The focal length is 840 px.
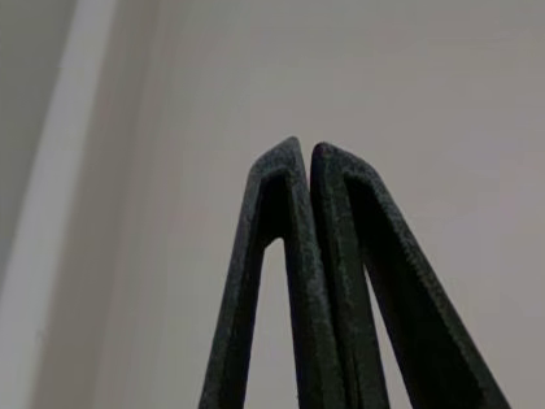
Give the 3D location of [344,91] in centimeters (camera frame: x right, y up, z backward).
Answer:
(3.0, 4.8, -35.6)

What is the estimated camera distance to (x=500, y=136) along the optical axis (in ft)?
1.125

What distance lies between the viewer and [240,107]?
0.350m

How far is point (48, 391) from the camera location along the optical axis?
9.23 inches

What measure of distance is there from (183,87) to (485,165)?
5.08 inches

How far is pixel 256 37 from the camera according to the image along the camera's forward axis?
37.4cm

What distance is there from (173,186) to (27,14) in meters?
0.137

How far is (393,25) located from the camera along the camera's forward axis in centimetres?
38.0

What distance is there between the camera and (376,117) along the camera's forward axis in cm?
34.8

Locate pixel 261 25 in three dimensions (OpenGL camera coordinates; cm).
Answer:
(-0.5, 8.1, -37.8)

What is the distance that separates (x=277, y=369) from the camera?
11.71 inches

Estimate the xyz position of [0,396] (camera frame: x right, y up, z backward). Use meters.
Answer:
(-0.072, -0.051, -0.218)

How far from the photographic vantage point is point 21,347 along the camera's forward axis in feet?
0.743

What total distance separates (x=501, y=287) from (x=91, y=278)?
14.5 cm

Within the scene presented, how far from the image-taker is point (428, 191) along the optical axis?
0.327m
